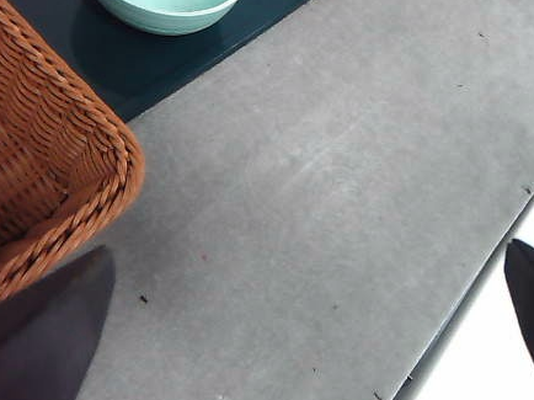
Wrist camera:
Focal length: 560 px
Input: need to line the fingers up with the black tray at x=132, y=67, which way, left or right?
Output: left
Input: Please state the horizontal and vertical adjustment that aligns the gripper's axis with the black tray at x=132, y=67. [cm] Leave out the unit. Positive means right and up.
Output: (-12.8, -3.0)
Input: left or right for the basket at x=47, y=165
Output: left
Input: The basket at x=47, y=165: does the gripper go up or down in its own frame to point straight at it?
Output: down
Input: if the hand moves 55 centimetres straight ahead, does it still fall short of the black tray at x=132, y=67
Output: No.
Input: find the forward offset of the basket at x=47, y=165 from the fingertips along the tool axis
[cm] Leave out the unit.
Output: 20.3
